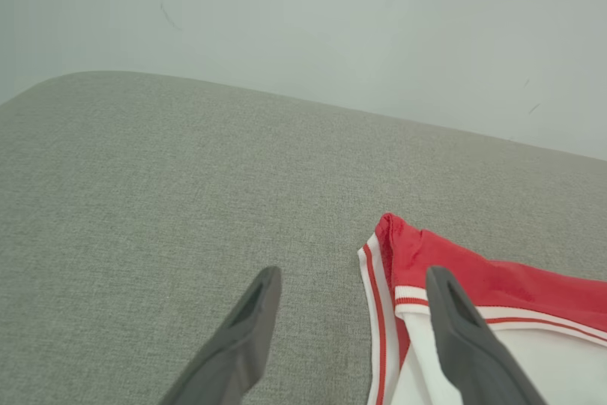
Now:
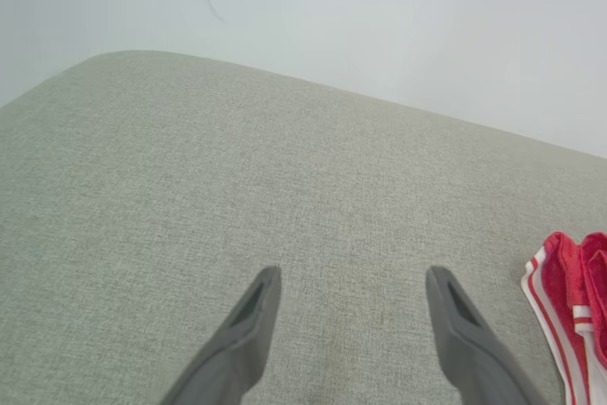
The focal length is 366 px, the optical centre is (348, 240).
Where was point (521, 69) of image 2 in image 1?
[494, 68]
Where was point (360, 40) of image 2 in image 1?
[327, 47]
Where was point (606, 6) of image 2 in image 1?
[576, 0]
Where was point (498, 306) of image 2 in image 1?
hidden
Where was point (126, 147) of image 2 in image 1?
[67, 184]
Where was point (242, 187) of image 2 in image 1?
[193, 222]
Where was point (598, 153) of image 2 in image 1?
[576, 148]
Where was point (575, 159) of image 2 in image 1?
[552, 160]
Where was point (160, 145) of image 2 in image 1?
[105, 180]
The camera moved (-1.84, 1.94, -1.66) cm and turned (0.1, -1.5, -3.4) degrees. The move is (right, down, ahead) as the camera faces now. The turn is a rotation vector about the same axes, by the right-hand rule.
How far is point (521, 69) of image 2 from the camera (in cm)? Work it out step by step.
Same point in image 1: (494, 68)
Lens distortion: small
With the camera's turn undone = (494, 68) rotated by (-0.1, 1.5, 3.4) degrees = (515, 76)
Shift in y = 76 - 69 = 7 px, too small to triangulate
Estimated depth ≈ 55.8 cm
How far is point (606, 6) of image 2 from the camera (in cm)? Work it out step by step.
Same point in image 1: (576, 0)
Lens distortion: too large to triangulate
Estimated depth ≈ 49.5 cm
